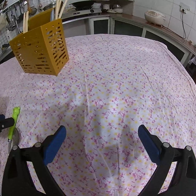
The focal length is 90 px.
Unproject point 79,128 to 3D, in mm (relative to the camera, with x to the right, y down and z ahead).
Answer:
(-30, 48, 143)

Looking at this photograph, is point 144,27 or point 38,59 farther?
point 144,27

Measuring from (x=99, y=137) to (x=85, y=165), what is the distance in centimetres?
5.1

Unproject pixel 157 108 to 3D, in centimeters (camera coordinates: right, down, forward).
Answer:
(11.6, 2.1, 15.5)

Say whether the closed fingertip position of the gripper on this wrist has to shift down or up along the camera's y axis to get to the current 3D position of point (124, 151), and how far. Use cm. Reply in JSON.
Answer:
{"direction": "down", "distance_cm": 4.3}

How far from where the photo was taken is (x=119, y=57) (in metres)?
0.24

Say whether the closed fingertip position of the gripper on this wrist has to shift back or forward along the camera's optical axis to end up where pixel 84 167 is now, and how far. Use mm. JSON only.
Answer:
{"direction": "back", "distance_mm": 20}

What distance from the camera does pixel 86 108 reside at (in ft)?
0.53

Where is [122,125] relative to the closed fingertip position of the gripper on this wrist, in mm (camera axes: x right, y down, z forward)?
(33, 7, 14)

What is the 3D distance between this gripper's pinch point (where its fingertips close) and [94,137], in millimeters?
26

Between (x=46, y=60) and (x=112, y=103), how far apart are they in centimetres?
17.3

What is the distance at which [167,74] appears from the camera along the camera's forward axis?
0.680ft

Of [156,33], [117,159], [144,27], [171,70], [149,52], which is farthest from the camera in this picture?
[144,27]

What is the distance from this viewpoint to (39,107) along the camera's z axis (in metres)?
0.16

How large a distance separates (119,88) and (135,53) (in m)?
0.17

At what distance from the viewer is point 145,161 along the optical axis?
10.6cm

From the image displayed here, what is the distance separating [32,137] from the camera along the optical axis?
0.431 ft

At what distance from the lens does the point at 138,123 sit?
5.60 inches

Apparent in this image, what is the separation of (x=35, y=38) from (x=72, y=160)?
233 millimetres

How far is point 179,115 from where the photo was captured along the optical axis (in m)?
0.14

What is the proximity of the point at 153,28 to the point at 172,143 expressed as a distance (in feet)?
3.17

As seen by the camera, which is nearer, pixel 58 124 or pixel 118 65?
pixel 58 124

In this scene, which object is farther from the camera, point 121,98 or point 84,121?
point 121,98

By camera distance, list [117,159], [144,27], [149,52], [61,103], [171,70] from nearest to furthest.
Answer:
1. [117,159]
2. [61,103]
3. [171,70]
4. [149,52]
5. [144,27]

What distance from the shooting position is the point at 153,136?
0.262 ft

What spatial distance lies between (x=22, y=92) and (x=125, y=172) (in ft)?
0.94

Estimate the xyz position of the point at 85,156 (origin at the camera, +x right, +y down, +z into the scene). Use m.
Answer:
(-0.020, 0.087, 0.118)
